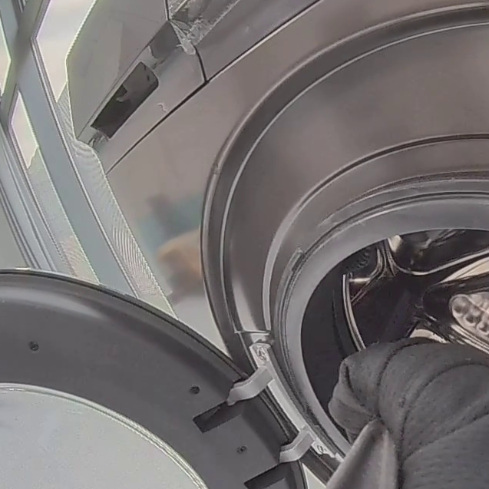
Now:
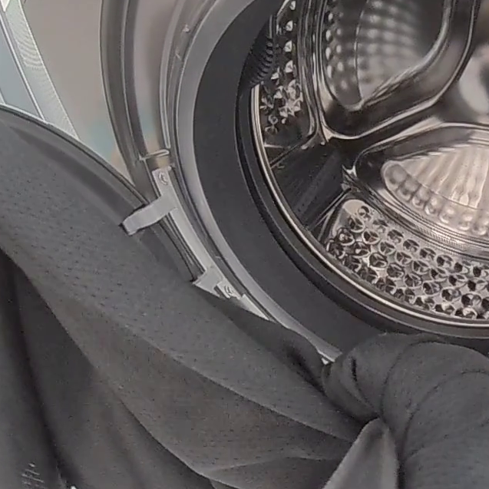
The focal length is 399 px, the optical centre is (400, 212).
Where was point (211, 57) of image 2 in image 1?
[321, 275]
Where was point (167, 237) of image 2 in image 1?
[265, 407]
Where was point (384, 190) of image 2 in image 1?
[455, 324]
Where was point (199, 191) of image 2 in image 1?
[300, 373]
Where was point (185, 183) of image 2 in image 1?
[286, 364]
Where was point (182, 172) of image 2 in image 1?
[283, 355]
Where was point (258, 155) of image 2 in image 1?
[347, 324]
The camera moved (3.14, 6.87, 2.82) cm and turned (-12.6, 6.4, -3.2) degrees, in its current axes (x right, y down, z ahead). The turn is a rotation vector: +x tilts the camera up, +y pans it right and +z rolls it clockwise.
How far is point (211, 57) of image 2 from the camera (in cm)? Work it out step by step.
Match in image 1: (321, 275)
Lens distortion: too large to triangulate
Estimated depth ≈ 20.1 cm
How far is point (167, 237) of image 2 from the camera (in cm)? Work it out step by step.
Match in image 1: (265, 407)
Lens distortion: too large to triangulate
Estimated depth ≈ 30.0 cm
